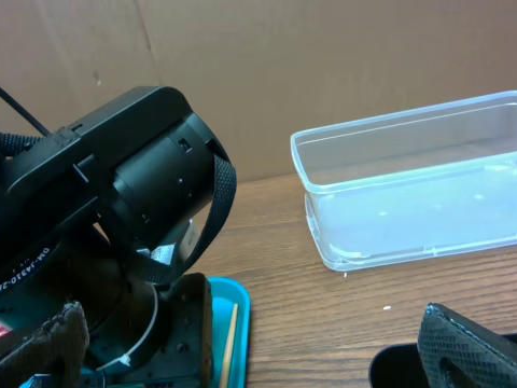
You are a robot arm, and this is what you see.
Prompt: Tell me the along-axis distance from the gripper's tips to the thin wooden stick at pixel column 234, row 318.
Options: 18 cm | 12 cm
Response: 18 cm

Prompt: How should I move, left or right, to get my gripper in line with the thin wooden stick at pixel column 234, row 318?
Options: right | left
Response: left

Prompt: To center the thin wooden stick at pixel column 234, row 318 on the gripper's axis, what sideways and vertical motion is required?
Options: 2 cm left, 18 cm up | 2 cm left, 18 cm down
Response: 2 cm left, 18 cm down

